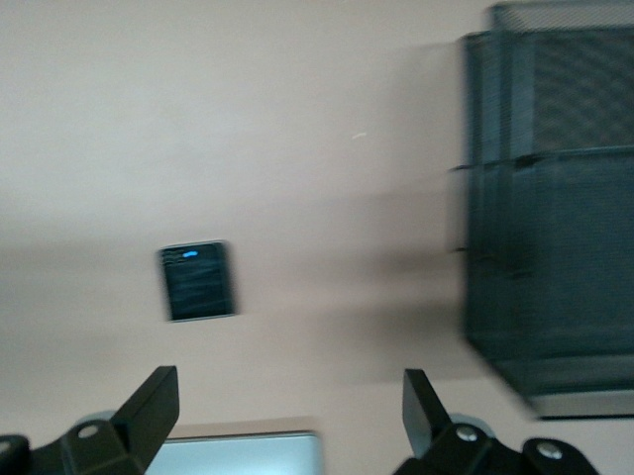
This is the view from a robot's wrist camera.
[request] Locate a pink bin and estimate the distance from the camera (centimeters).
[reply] not in view
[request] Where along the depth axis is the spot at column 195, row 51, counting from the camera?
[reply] ~39.2 cm
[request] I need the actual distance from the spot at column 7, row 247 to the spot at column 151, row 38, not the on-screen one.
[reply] ~27.5 cm
